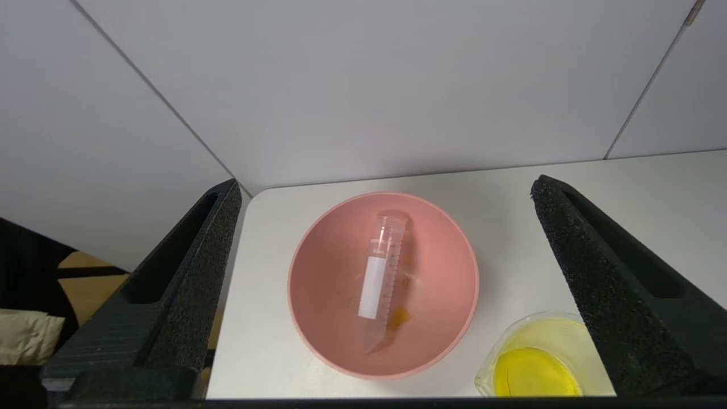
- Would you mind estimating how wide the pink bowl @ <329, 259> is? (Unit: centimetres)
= 14.8
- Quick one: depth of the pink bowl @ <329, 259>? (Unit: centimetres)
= 34.1
